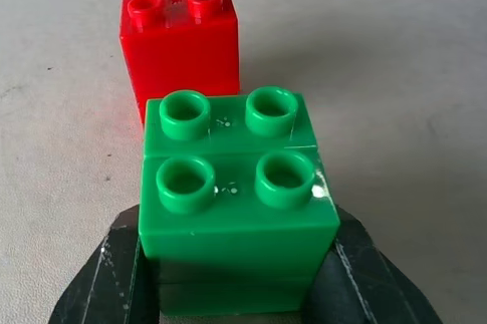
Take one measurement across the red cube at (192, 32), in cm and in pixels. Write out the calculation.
Physical size ≈ 3.0 cm
Endpoints: (124, 51), (237, 21)
Size in the image = √((237 − 124)² + (51 − 21)²) = 117 px
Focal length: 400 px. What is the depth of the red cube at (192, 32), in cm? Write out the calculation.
Depth = focal length × physical size ÷ size in the image = 400 × 3.0 ÷ 117 = 10.3 cm
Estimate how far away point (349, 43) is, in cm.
14.1
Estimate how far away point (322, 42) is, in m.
0.144
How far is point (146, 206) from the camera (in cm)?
7.1
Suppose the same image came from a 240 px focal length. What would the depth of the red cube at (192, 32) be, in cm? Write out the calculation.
Depth = focal length × physical size ÷ size in the image = 240 × 3.0 ÷ 117 = 6.2 cm
